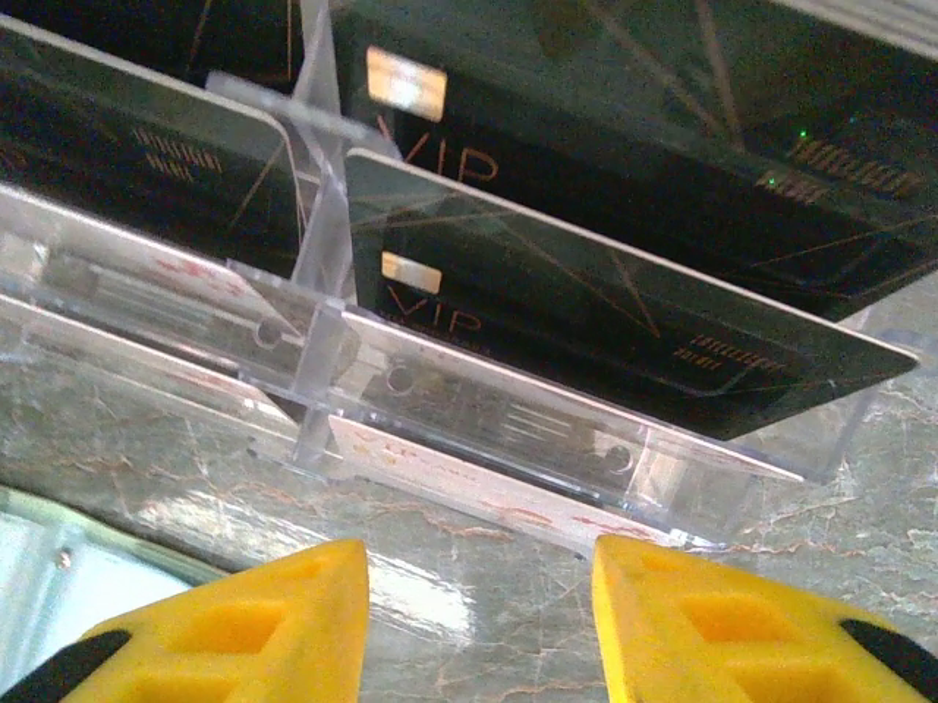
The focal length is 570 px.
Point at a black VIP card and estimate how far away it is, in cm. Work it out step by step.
Location: (463, 267)
Opposite edges: (351, 225), (825, 401)
Size in the image = √((825 - 351)² + (401 - 225)²) = 506 px
Real size ≈ 8.6 cm
Distance from the camera = focal length × real size / size in the image = 570 × 8.6 / 506 = 9.7 cm
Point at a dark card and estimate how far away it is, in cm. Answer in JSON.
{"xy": [743, 139], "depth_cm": 6.9}
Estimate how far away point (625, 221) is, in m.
0.09
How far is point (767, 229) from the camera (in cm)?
8.1
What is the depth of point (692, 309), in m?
0.09
